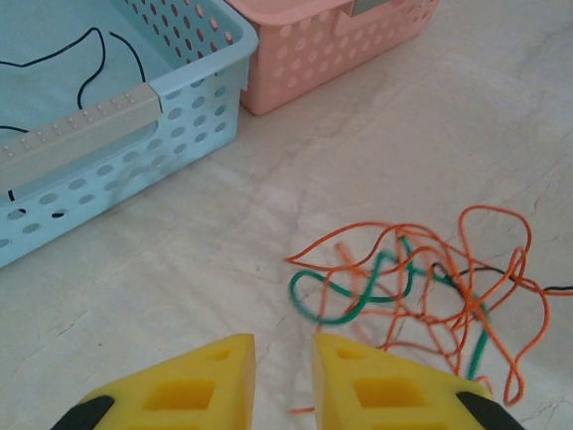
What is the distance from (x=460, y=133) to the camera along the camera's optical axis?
292mm

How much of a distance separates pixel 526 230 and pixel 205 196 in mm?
209

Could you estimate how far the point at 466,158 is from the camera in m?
0.28

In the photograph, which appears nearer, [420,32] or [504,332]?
[504,332]

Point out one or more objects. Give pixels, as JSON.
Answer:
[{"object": "orange cable", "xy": [465, 306]}, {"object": "green cable", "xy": [333, 321]}, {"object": "black strand", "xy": [569, 288]}]

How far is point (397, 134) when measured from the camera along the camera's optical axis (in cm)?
28.5

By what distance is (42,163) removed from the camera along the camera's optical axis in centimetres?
15.3

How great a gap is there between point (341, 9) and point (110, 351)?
228mm

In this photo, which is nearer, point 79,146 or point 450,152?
point 79,146

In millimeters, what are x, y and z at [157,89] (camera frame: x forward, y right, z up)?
(170, -57, 55)

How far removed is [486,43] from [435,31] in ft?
0.15

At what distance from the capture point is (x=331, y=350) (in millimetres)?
81

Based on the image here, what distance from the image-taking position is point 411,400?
0.07 metres

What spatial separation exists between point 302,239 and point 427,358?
93mm

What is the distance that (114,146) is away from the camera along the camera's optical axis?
0.640ft

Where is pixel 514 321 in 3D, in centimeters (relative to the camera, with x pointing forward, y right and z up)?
(22.4, 13.1, -6.1)

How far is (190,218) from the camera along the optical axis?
233 millimetres

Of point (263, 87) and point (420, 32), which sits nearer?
point (263, 87)
